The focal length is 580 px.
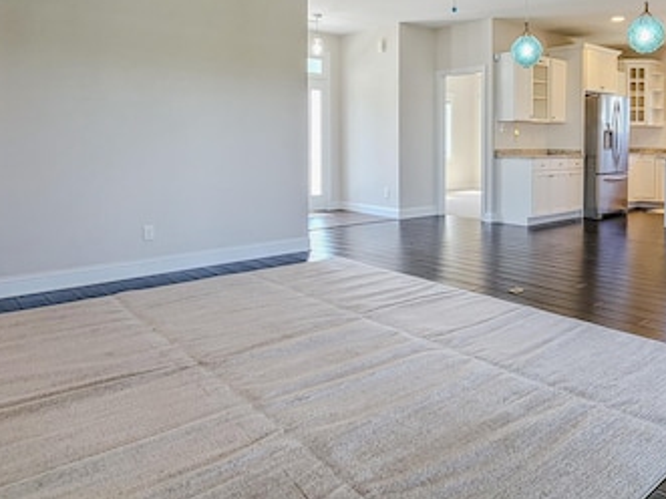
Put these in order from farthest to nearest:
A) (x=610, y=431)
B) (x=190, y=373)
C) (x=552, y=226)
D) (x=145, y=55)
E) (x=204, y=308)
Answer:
1. (x=552, y=226)
2. (x=145, y=55)
3. (x=204, y=308)
4. (x=190, y=373)
5. (x=610, y=431)

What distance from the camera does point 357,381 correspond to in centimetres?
276

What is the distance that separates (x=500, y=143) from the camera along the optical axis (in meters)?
7.71

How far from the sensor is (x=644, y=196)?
8888 millimetres

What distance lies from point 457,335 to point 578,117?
19.0 ft

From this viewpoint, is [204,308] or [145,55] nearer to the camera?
[204,308]

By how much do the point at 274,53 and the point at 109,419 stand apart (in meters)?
3.92

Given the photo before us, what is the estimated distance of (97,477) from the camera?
2176 millimetres

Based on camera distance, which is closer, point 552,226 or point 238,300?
point 238,300

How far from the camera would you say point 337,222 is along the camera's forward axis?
7.84 metres

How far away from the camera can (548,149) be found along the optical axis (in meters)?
7.92

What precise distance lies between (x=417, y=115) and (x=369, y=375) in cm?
597

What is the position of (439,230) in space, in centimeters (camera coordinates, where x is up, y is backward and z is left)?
(26, -708, -135)

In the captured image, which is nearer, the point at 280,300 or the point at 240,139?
the point at 280,300

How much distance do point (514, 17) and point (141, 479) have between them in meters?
7.13

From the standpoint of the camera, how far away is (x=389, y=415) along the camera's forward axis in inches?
95.4

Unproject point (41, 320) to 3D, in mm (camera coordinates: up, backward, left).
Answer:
(-385, -3909, 1705)

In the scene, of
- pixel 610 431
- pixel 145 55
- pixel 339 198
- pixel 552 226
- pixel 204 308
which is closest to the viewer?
pixel 610 431

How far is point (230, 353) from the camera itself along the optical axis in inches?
126

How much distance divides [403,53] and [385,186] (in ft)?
6.32

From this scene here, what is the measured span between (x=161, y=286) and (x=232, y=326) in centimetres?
133

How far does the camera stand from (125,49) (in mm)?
4807

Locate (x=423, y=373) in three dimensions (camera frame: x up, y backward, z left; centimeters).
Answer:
(-57, -281, -45)
